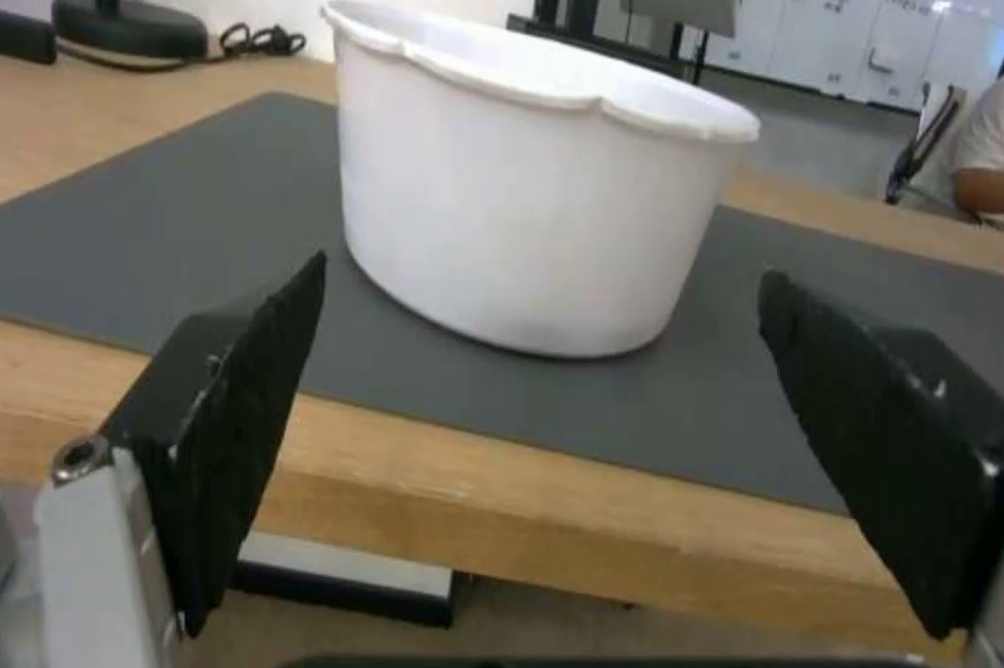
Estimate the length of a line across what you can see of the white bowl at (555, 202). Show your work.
Physical size ≈ 17.5 cm
Edge pixels: (339, 139), (699, 244)
Apparent size = sqrt((699 - 339)^2 + (244 - 139)^2) = 375 px
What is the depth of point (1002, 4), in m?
2.691
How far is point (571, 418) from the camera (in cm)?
24.3
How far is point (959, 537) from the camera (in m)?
0.079
